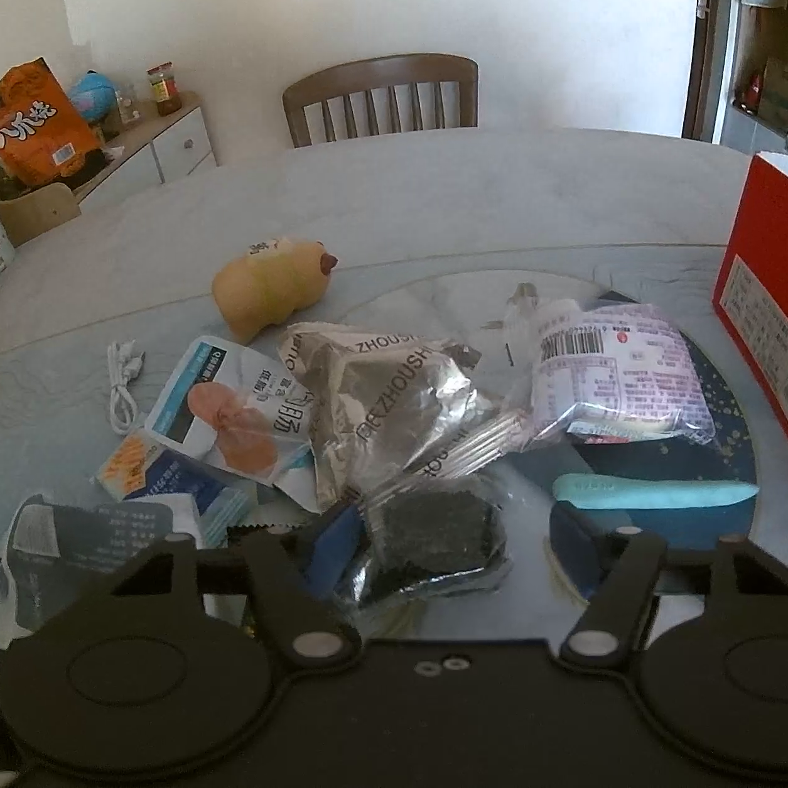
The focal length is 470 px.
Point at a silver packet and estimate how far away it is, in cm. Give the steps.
Position in the image: (396, 398)
Edges: (314, 414), (467, 374)
Apparent size = sqrt((467 - 314)**2 + (414 - 374)**2) = 158 px
Actual size ~ 6.5 cm
Distance from the camera = focal length * actual size / apparent size = 470 * 6.5 / 158 = 19.3 cm
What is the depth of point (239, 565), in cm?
8.0
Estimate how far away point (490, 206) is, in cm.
36.2
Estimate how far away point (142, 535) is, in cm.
12.7
